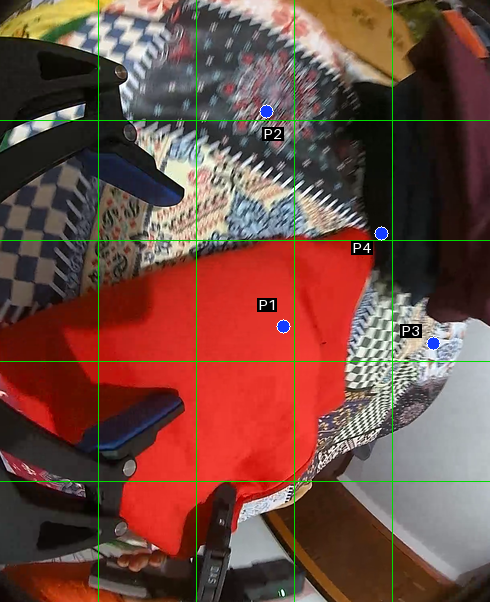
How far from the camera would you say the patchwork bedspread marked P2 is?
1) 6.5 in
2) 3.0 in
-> 1)
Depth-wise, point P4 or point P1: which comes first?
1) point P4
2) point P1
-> 2)
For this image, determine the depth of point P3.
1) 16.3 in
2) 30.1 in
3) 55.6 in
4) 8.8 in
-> 1)
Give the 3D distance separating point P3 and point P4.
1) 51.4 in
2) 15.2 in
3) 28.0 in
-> 2)
